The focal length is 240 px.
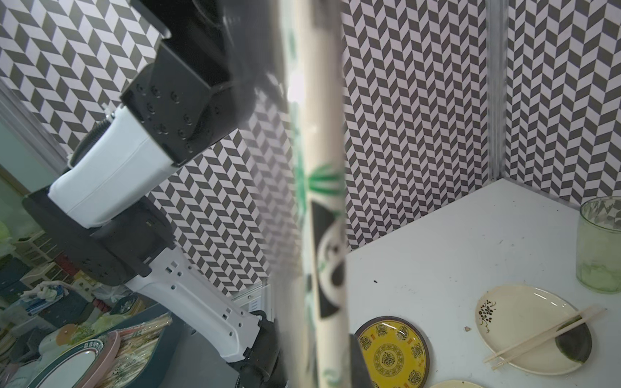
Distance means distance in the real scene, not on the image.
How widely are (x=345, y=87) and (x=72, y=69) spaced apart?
522mm

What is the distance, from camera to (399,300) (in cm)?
51.2

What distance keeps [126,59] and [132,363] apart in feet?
2.06

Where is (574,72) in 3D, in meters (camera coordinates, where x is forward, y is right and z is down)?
(0.455, 0.507, -0.219)

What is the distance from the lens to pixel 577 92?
1.505ft

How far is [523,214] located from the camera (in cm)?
57.5

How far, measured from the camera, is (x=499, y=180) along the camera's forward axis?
0.71 m

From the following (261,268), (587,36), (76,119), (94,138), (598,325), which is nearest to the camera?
(94,138)

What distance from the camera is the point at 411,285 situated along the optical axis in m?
0.53

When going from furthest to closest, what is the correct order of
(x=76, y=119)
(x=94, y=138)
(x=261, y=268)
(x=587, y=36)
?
(x=261, y=268) > (x=76, y=119) > (x=587, y=36) > (x=94, y=138)

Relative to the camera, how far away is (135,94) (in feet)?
0.62

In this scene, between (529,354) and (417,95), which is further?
(417,95)

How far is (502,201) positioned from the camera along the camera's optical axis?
2.083 feet

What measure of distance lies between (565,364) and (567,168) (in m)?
0.41

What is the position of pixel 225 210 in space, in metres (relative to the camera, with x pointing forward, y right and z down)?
(0.626, -0.210, 0.042)

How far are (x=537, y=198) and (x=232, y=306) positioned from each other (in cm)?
75.9

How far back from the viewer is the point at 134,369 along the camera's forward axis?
1.852 feet

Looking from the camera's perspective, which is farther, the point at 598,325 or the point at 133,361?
the point at 133,361

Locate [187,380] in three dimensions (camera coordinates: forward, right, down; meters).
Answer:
(0.545, -0.280, 0.400)

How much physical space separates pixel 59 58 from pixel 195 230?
38.1 centimetres

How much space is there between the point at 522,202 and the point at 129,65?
36.80 inches

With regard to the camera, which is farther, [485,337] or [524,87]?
[524,87]

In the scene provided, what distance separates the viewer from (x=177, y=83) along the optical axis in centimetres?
17.4
